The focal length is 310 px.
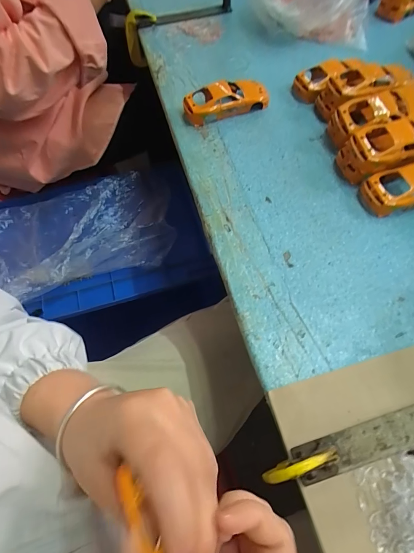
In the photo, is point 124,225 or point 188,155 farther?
point 124,225

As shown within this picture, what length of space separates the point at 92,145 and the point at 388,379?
2.225 ft

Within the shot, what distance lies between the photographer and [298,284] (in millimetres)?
344

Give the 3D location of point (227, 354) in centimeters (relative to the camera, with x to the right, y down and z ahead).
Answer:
(3.2, 12.3, 49.5)

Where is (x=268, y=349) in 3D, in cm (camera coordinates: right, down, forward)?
(6.1, 7.3, 31.3)

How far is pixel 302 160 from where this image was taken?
0.431 meters

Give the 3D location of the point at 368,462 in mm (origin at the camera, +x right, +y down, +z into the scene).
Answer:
(137, 158, 266)

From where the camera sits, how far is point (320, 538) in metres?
0.247

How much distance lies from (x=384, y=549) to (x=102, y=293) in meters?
0.535

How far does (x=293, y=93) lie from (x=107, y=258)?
0.432 m

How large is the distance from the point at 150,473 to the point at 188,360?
36.3cm

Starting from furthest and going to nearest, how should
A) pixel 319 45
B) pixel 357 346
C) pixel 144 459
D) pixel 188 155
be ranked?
pixel 319 45 → pixel 188 155 → pixel 357 346 → pixel 144 459

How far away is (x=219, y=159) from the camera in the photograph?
16.90 inches

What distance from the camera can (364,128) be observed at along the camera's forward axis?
1.277 ft

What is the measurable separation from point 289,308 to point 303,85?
0.367m

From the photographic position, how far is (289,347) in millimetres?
315

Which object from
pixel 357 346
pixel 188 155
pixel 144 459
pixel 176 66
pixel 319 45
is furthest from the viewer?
pixel 319 45

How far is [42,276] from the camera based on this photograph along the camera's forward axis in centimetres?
57.6

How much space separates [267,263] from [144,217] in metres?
0.381

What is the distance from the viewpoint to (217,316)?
50.7cm

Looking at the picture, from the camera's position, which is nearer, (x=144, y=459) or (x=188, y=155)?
(x=144, y=459)

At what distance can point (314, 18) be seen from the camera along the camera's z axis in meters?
0.555

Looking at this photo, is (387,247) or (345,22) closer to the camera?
(387,247)
